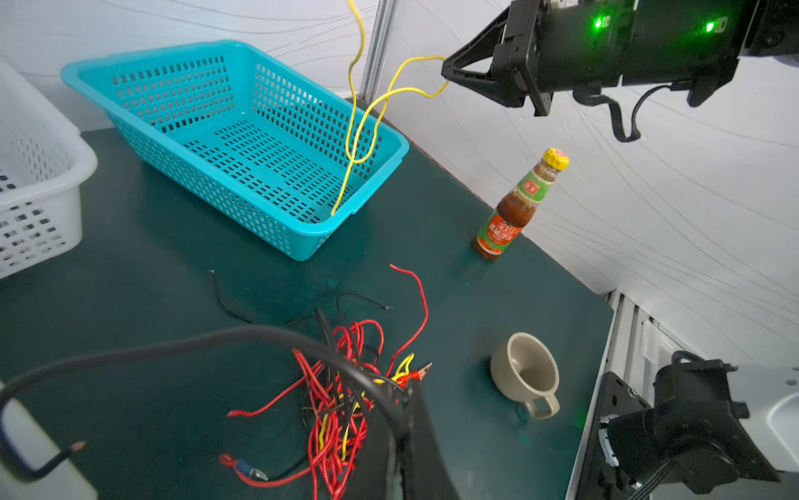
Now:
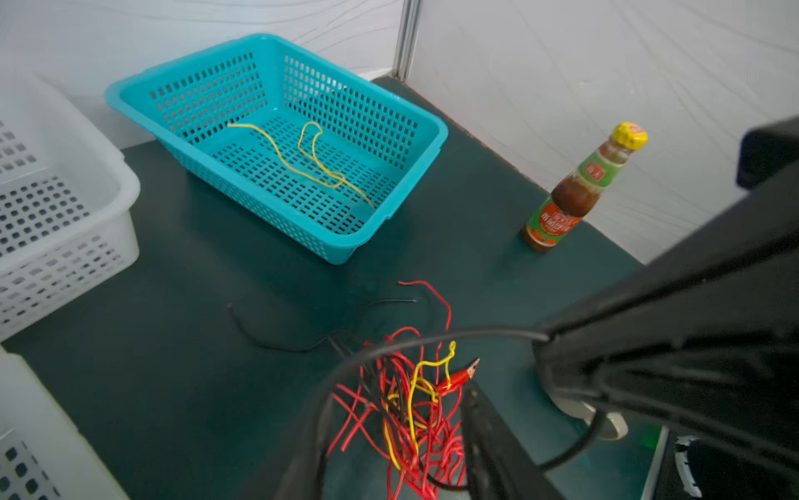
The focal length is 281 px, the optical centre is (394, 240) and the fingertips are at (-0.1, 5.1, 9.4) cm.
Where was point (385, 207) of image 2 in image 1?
[350, 204]
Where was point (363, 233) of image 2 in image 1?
[329, 223]
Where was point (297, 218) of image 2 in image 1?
[267, 207]
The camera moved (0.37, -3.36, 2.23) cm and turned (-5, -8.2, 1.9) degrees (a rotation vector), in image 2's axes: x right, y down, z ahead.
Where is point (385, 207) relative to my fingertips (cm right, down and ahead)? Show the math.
Match in image 1: (350, 204)
Lens distortion: small
Without the rotation = (350, 204) rotated by (5, 8.2, -1.9) degrees = (389, 180)
Parallax in y = 180 − 207 = -27 px
Pixels from centre = 180 − 240 = -60 px
Depth = (focal length × move down − pixels from centre × move ahead) ÷ parallax = (281 × (-3.36) − (-60) × 2.23) ÷ (-27) = (-944.16 − (-133.8)) ÷ (-27) = -810.36 ÷ (-27) = 30.0 cm
Right of the camera ≈ -0.9 cm
Down from the camera ≈ -3.2 cm
From the fingertips = (right, down, depth) − fingertips = (-0.9, -3.2, 30.0) − (-0.1, 5.1, 9.4) = (-0.8, -8.3, 20.6) cm
Between the fingers? no
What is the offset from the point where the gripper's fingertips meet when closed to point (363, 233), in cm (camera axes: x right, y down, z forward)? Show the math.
Match in image 1: (329, 223)
Lens distortion: small
Without the rotation = (329, 223) rotated by (5, 8.2, -1.9) degrees = (369, 200)
Parallax in y = 200 − 233 = -33 px
Pixels from centre = 200 − 240 = -40 px
Depth = (focal length × move down − pixels from centre × move ahead) ÷ parallax = (281 × (-3.36) − (-40) × 2.23) ÷ (-33) = (-944.16 − (-89.2)) ÷ (-33) = -854.96 ÷ (-33) = 25.9 cm
Right of the camera ≈ -2.8 cm
Down from the camera ≈ -0.5 cm
From the fingertips = (right, down, depth) − fingertips = (-2.8, -0.5, 25.9) − (-0.1, 5.1, 9.4) = (-2.7, -5.6, 16.5) cm
Between the fingers? no
